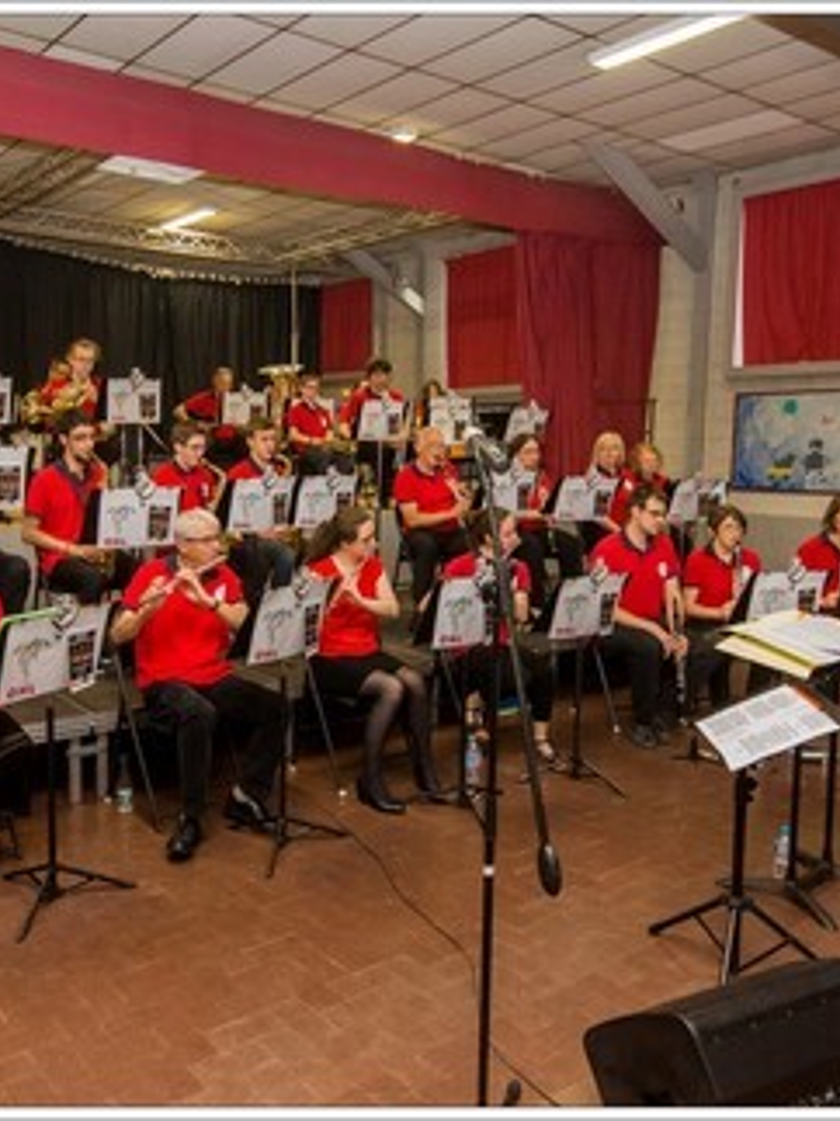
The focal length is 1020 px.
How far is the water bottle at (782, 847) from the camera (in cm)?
398.0
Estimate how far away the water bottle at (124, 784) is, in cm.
487.5
